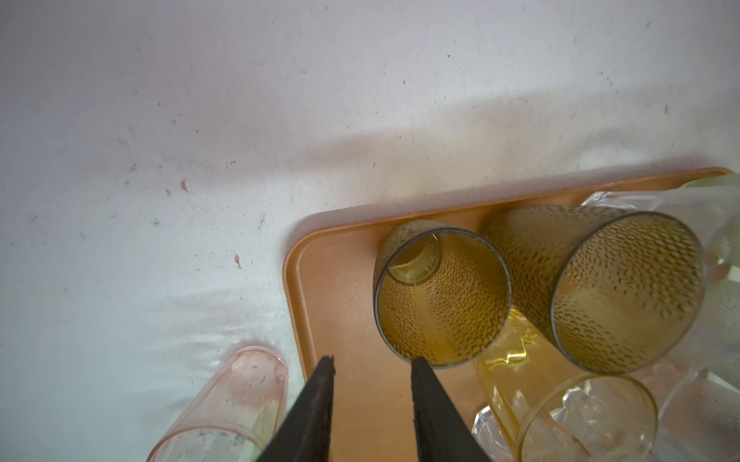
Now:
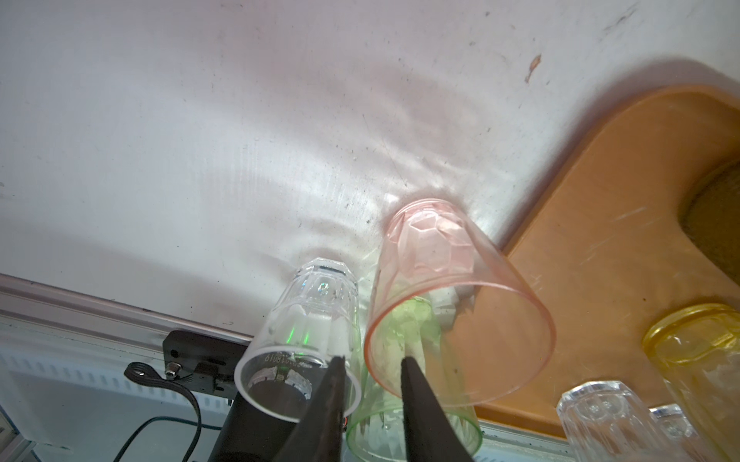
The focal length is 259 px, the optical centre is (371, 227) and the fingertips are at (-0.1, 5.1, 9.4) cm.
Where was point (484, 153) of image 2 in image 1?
[248, 310]
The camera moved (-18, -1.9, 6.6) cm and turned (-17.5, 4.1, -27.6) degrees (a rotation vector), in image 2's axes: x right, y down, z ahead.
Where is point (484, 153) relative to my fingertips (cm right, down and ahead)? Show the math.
In image 1: (248, 310)
Lens distortion: small
Without the rotation = (248, 310) rotated by (17.5, -4.1, 27.6) degrees = (220, 161)
Disparity in x = 220 − 484 = -264 px
Pixels from centre = 220 − 371 = -151 px
Depth = (focal length × move right − pixels from centre × move ahead) ÷ disparity = (259 × (-18) − (-151) × 6.6) ÷ (-264) = (-4662 − (-996.6)) ÷ (-264) = -3665.4 ÷ (-264) = 13.9 cm
Right of the camera ≈ 6.0 cm
Down from the camera ≈ -3.7 cm
From the fingertips = (right, down, depth) − fingertips = (6.0, -3.7, 13.9) − (-0.1, 5.1, 9.4) = (6.1, -8.8, 4.5) cm
Is that point where the fingertips would close? no
